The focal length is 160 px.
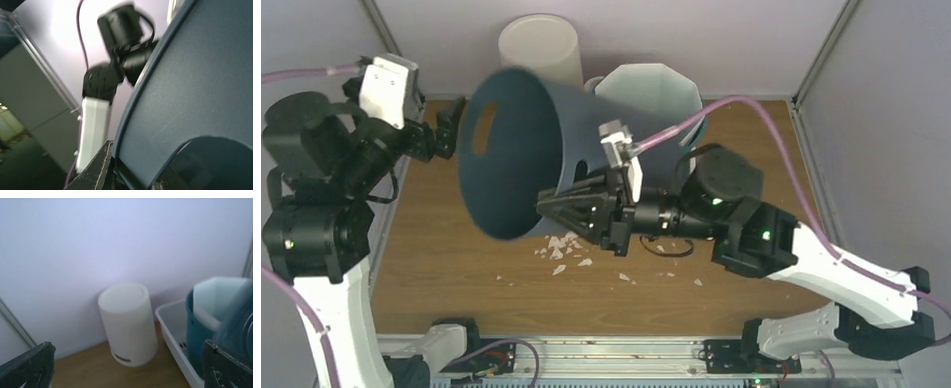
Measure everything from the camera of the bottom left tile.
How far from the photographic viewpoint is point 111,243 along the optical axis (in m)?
0.573

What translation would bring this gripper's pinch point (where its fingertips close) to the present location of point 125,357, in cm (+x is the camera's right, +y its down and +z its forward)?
(-0.2, 21.9, 52.8)

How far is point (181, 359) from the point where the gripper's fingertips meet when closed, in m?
0.462

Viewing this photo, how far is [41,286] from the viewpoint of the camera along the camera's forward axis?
1.875 ft

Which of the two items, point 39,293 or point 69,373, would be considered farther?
point 69,373

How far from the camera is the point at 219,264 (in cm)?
80.9

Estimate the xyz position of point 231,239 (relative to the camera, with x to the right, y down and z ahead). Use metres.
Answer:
(0.518, -0.268, 0.751)

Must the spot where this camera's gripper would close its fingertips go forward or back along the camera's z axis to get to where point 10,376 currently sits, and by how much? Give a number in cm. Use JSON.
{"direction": "back", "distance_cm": 3.4}

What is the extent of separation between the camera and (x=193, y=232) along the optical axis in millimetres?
661

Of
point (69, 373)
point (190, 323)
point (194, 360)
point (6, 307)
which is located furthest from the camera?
point (69, 373)

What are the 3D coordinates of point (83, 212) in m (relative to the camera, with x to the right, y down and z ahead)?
(-0.137, -0.263, 0.493)

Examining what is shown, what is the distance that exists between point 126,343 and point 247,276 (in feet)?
2.744

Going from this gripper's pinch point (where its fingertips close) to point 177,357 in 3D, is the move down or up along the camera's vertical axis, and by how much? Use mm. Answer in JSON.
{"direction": "down", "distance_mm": 190}

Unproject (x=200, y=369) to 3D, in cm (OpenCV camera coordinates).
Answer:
(23.7, 23.6, 48.6)

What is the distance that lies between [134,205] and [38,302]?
1.645 feet

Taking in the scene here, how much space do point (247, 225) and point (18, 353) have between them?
1157 millimetres

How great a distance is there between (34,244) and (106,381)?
0.561 metres

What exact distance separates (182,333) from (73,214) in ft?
2.137

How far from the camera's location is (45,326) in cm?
66.2

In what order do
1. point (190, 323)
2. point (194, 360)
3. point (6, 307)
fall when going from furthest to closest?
1. point (6, 307)
2. point (194, 360)
3. point (190, 323)

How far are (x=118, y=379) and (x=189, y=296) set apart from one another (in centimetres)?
42.4

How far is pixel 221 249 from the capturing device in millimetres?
761

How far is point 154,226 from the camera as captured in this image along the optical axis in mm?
594

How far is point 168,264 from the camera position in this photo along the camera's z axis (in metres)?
0.704

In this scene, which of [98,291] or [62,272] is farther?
[98,291]

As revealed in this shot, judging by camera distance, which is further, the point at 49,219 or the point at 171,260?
the point at 171,260

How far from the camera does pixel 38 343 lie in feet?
2.270
